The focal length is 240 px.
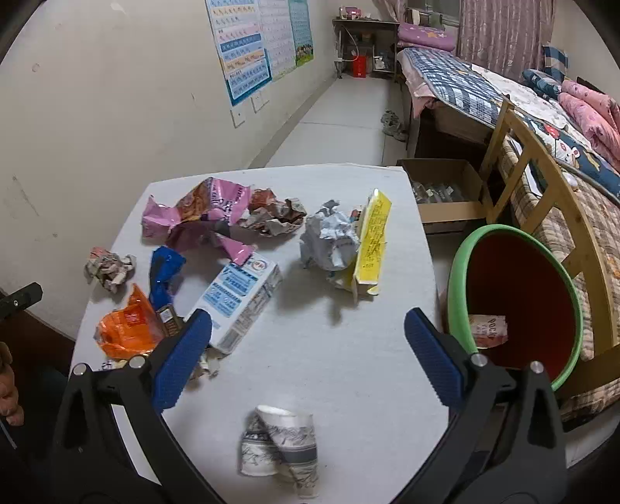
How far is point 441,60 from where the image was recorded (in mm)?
1073

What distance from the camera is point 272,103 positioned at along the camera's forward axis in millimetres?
1130

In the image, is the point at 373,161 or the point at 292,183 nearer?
the point at 292,183

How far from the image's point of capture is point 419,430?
16.1 centimetres

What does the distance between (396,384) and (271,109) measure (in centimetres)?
131.3

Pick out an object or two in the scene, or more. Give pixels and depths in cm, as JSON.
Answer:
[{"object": "crushed cup", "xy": [279, 446], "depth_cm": 13.3}]

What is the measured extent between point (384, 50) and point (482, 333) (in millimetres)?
2857

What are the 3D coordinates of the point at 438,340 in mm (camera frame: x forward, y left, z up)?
(76, -50, -37)

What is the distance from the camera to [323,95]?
1.816 meters

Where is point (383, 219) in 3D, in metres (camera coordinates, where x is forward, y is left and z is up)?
(0.266, -0.086, 0.028)

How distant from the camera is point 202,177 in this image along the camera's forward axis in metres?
0.429

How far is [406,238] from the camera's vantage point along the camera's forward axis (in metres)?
0.297

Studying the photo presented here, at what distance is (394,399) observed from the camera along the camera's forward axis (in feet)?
0.610

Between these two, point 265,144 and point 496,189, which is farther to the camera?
point 265,144

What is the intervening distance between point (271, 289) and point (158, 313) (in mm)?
131

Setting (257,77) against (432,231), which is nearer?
(432,231)

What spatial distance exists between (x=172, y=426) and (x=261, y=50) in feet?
4.423

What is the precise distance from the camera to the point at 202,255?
0.315m
